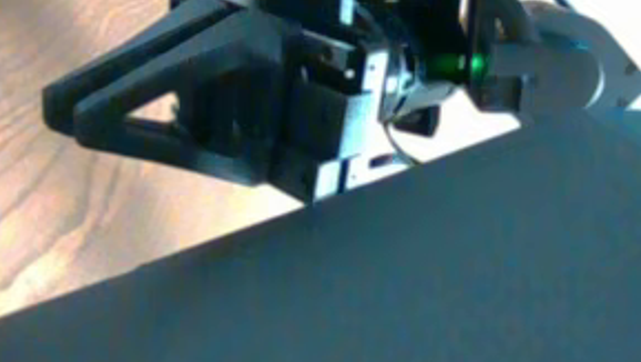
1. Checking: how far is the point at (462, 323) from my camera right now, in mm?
Around 161 millimeters
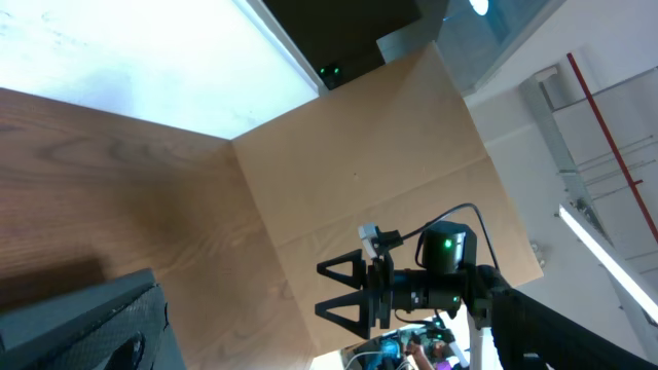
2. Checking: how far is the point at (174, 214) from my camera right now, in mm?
Around 745 millimeters
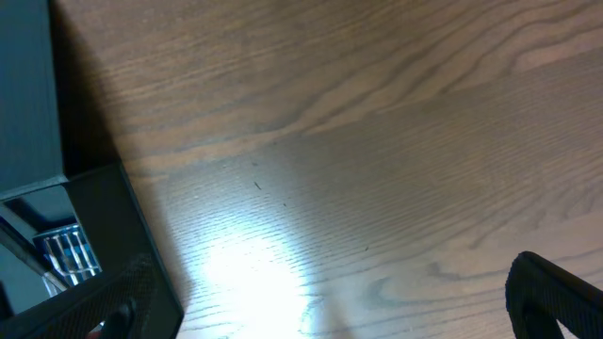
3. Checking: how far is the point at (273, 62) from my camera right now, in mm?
Around 291 millimeters
